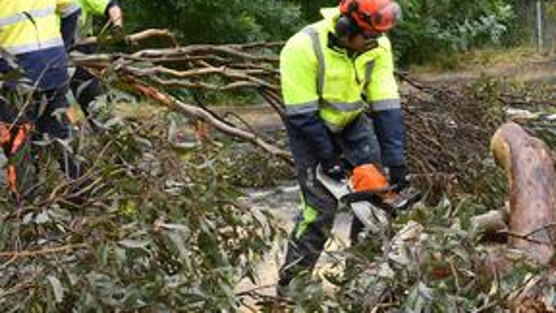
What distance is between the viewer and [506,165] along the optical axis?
7.46m

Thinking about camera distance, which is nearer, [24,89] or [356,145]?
[24,89]

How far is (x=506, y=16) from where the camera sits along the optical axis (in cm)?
2016

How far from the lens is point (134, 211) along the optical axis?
5.19 meters

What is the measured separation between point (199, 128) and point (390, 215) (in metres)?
2.01

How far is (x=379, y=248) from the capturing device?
605cm

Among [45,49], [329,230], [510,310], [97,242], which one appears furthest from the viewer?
[45,49]

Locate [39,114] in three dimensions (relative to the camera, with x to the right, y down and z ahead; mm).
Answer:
(-957, -165, 5933)

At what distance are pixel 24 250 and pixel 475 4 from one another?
614 inches

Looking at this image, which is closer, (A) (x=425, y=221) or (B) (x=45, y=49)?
(A) (x=425, y=221)

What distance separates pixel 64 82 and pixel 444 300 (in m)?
3.88

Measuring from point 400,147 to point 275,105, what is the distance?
2128 millimetres

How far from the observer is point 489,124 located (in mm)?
9256

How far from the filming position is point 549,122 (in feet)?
32.9

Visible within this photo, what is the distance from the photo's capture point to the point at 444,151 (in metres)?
8.91

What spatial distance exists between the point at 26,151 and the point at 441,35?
1406cm

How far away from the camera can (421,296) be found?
18.6ft

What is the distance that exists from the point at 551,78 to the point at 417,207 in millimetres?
13775

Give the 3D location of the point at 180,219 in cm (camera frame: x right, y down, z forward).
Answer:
(-34, 22, 526)

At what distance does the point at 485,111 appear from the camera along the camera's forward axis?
369 inches

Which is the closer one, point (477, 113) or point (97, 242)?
point (97, 242)

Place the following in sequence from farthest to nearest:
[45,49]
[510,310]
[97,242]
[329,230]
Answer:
1. [45,49]
2. [329,230]
3. [510,310]
4. [97,242]

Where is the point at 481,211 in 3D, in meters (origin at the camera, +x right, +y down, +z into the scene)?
(1.13, 0.30, 8.40)
